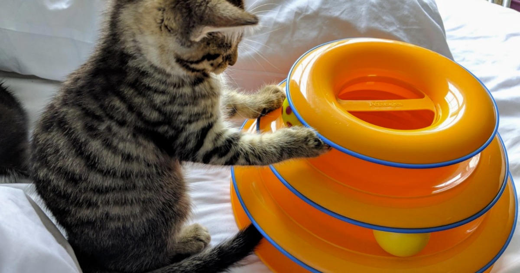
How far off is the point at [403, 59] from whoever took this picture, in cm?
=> 50.7 cm
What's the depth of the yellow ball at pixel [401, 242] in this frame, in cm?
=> 42.4 cm
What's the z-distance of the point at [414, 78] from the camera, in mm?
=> 506 mm
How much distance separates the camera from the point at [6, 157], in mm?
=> 532 mm
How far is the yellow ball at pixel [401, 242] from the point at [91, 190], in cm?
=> 23.9 cm
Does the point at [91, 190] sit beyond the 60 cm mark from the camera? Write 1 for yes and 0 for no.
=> 0
